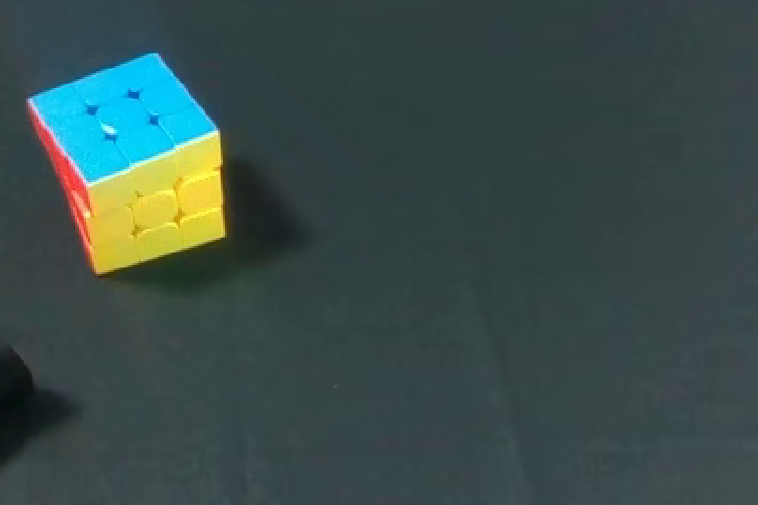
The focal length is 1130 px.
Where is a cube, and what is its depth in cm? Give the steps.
Location: (130, 160)
Endpoints: (104, 71), (170, 253)
Apparent span = √((170 − 104)² + (253 − 71)²) = 194 px
Actual span ≈ 7.8 cm
Depth = focal length × actual span / apparent span = 1130 × 7.8 / 194 = 45.4 cm
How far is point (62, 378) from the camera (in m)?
0.429
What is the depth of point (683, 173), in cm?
51.2
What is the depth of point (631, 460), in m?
0.407
